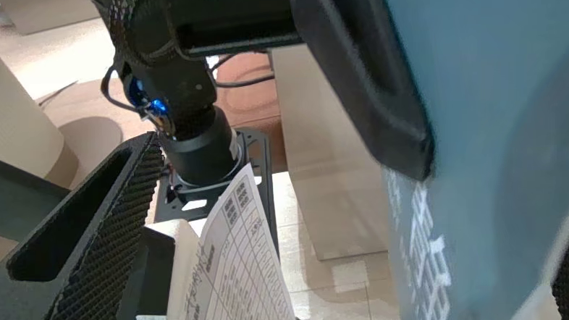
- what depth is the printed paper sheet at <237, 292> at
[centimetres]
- 31.3 centimetres
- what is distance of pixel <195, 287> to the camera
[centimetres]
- 25.4 centimetres
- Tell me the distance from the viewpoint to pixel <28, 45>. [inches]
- 90.0 inches
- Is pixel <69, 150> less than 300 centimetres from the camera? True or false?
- true
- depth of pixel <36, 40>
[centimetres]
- 229.3 centimetres
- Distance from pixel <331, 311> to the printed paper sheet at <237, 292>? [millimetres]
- 799 millimetres
